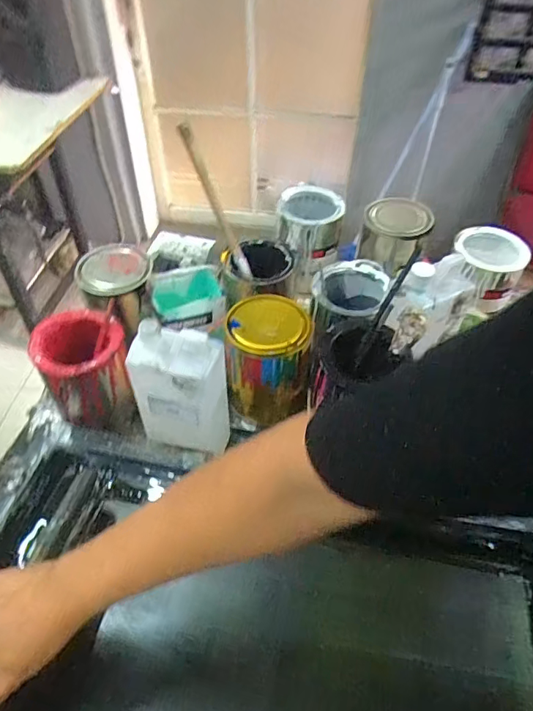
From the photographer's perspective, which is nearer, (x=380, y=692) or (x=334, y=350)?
(x=380, y=692)

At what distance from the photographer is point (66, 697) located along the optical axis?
475 mm

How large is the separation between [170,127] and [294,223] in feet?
5.030

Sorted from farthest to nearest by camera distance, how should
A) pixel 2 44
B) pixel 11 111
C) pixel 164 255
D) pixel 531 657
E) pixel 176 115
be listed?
pixel 176 115
pixel 2 44
pixel 11 111
pixel 164 255
pixel 531 657

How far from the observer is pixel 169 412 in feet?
1.905

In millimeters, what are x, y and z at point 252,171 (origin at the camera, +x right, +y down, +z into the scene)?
(-61, -786, 2132)

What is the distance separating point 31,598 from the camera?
40.0cm

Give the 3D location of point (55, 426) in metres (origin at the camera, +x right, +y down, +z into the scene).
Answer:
(-0.272, 0.091, 0.643)

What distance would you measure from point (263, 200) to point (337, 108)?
20.64 inches

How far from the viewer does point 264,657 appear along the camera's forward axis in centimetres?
49.9

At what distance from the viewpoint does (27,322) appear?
1.811 meters

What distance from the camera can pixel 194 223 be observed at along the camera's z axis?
2.391m

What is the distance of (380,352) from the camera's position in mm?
592

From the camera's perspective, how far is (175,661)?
0.497 meters

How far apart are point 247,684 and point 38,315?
1683 mm

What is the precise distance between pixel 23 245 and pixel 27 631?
5.378 feet

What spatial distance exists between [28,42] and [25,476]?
1611 mm

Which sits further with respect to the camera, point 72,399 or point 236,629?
point 72,399

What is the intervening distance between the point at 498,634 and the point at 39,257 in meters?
1.798

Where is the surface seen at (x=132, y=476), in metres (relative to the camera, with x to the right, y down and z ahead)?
(-0.167, 0.150, 0.624)

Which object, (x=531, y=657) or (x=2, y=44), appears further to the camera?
(x=2, y=44)

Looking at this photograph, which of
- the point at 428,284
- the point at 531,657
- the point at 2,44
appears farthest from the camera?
the point at 2,44

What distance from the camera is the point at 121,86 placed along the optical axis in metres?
1.851
